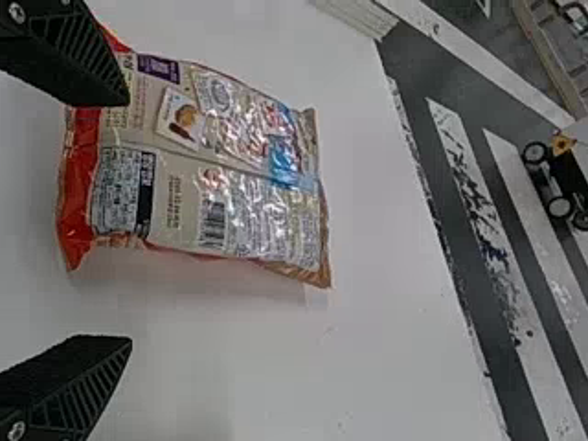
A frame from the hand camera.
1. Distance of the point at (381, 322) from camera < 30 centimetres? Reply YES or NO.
NO
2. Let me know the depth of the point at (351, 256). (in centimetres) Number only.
40.3
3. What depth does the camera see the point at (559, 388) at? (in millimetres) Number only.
2138
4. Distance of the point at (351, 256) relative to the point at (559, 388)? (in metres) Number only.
2.346
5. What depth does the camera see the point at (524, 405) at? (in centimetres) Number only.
187.5
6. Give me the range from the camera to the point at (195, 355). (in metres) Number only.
0.263
